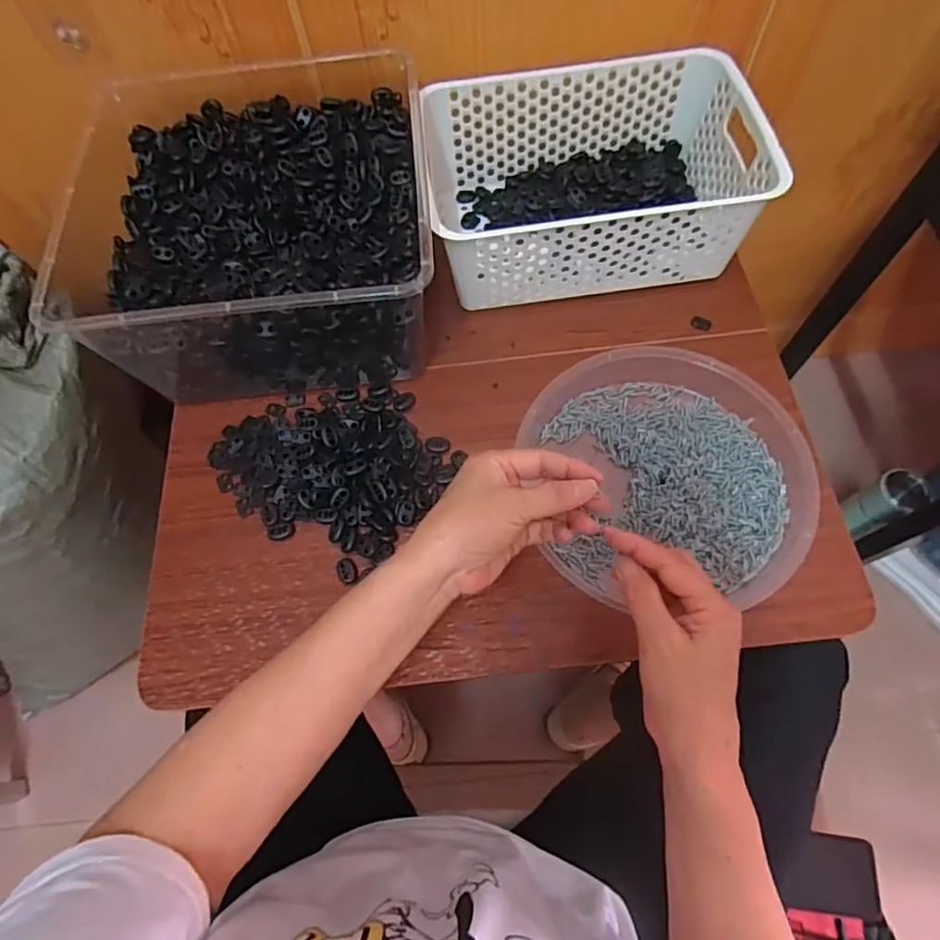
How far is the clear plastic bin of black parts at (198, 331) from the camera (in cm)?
53.1
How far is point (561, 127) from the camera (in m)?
0.49
